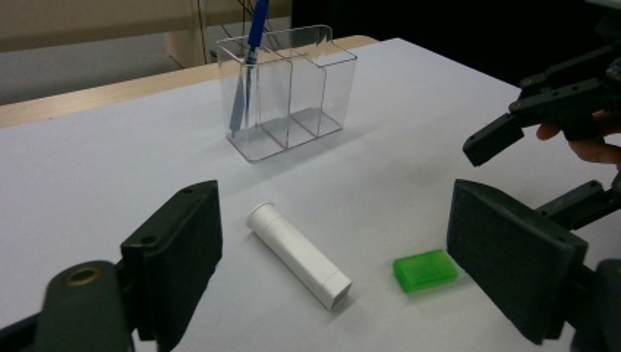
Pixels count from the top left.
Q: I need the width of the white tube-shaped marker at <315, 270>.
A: 2.2 cm.
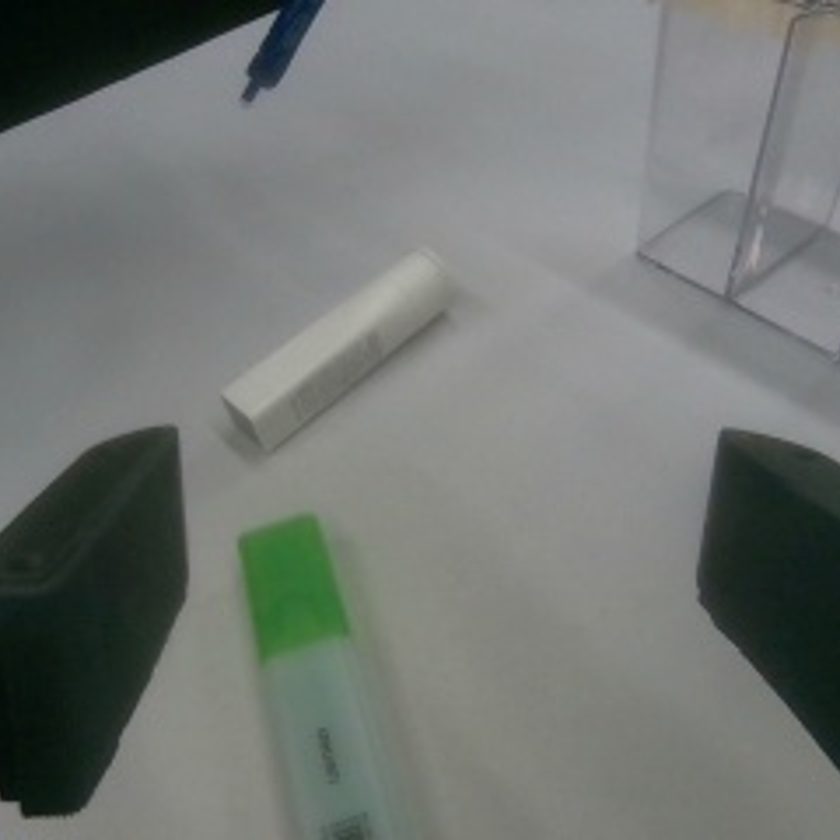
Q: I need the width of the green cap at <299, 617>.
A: 2.2 cm.
